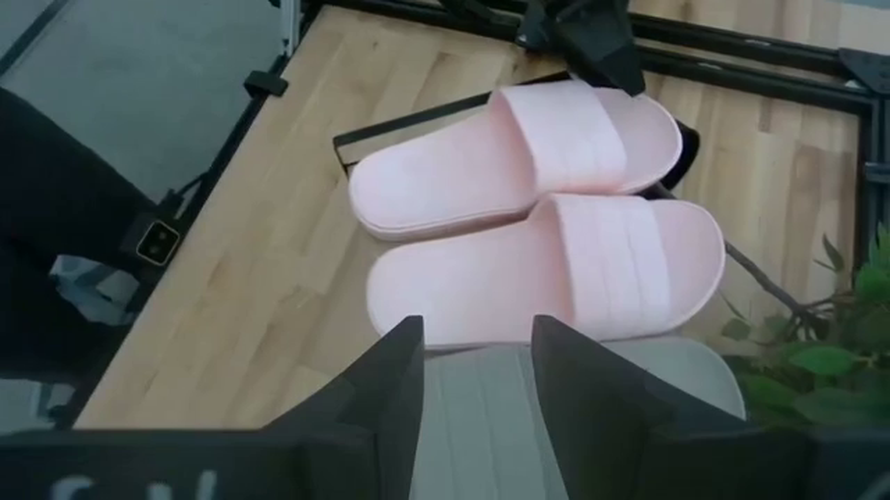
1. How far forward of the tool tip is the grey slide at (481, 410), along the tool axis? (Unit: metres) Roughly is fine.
0.11
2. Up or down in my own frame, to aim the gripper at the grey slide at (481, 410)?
down
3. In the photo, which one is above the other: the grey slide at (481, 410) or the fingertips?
the fingertips
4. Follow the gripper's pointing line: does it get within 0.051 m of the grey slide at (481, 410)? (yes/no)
no
